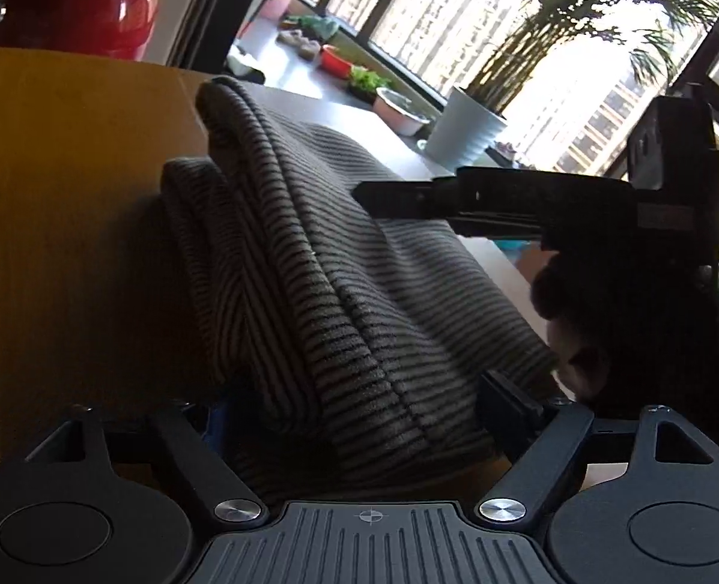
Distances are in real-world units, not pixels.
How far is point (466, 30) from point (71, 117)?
2662mm

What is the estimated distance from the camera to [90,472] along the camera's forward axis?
63 millimetres

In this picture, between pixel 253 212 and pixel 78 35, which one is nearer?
pixel 253 212

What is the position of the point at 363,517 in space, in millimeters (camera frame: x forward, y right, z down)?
(61, 0, 34)

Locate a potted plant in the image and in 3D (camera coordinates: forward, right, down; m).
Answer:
(463, 128), at (1.882, 0.464, -0.732)

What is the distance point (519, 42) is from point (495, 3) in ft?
2.146

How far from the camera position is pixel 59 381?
0.452ft

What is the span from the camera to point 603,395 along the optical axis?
192 millimetres

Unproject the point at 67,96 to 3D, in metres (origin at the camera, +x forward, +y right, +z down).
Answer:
(0.252, -0.213, -0.138)

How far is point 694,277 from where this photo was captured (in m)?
0.167

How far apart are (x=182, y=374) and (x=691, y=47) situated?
226.5 centimetres

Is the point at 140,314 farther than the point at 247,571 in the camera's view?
Yes

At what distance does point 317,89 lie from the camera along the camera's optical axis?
2251mm

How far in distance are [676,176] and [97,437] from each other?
0.225 metres

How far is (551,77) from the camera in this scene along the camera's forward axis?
74.32 inches

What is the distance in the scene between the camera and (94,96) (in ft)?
0.884

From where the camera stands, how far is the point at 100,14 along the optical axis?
413 mm

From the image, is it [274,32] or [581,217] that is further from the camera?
[274,32]
